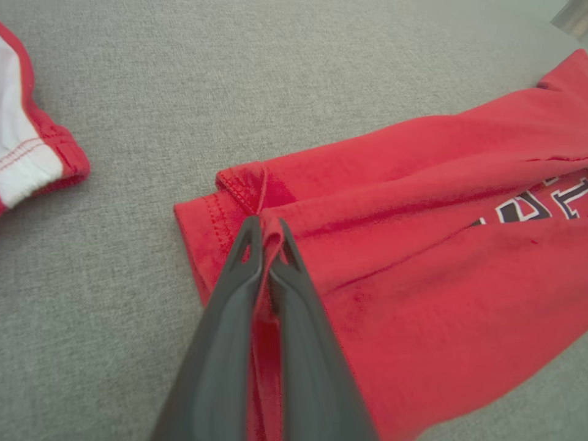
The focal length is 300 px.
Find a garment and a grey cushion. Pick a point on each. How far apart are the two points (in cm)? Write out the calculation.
Garment: pixel (466, 215), depth: about 16.5 cm
Grey cushion: pixel (194, 86), depth: about 17.6 cm
Gap across the image: about 17.3 cm
Depth gap = 17.6 - 16.5 = 1.1 cm
Total distance = sqrt(gap across the image^2 + depth gap^2) = sqrt(17.3^2 + 1.1^2) = 17.3 cm
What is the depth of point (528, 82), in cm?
27.7
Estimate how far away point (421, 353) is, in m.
0.13
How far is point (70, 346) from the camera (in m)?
0.10
